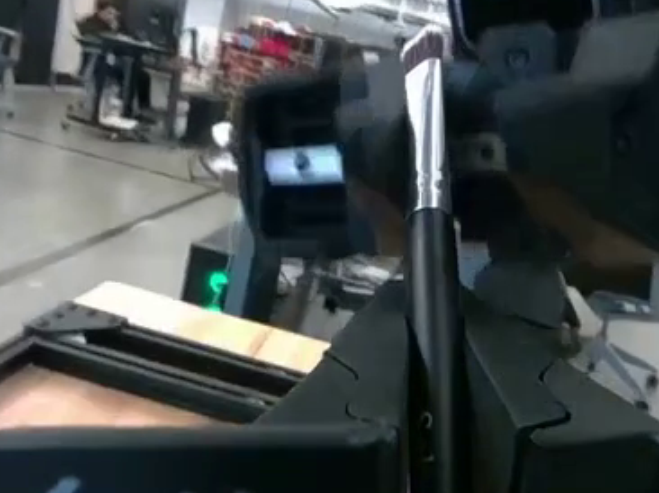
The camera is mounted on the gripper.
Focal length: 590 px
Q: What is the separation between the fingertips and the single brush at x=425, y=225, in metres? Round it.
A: 0.02 metres
